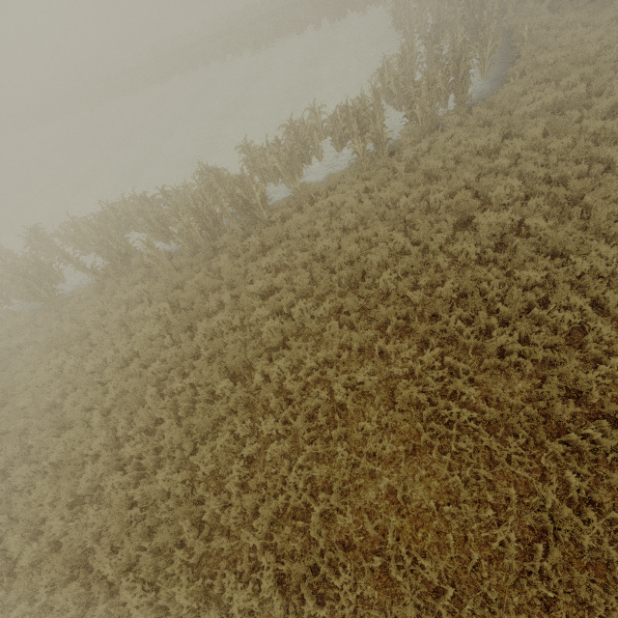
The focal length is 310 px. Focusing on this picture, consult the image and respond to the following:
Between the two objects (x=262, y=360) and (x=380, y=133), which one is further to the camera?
(x=380, y=133)

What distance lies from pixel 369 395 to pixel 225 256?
23.5ft

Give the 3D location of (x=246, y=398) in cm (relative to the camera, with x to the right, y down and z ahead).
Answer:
(-160, 230, 795)

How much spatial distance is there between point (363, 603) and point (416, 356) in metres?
4.74

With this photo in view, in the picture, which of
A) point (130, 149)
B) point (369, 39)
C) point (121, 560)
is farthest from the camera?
point (130, 149)

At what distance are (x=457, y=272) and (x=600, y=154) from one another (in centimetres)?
591

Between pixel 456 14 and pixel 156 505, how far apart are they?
892 inches

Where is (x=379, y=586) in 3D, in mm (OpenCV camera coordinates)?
(1234, 4826, 5371)

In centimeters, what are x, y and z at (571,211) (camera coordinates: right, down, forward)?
(685, -254, 808)

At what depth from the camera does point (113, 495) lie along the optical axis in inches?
289

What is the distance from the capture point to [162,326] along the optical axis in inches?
403

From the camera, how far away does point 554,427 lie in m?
5.83

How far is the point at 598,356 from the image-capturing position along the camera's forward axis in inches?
243

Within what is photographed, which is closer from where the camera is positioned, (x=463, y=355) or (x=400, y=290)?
(x=463, y=355)

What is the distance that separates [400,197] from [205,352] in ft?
26.3

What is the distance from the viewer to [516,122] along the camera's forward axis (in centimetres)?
1016

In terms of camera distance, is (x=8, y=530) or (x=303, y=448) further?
(x=8, y=530)

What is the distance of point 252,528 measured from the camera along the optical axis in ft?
21.3

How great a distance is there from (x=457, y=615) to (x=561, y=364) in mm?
4740

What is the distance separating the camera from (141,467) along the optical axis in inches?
317

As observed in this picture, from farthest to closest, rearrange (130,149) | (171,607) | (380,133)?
(130,149) > (380,133) > (171,607)

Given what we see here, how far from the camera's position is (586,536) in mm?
4660

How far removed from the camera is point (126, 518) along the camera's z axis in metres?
7.06
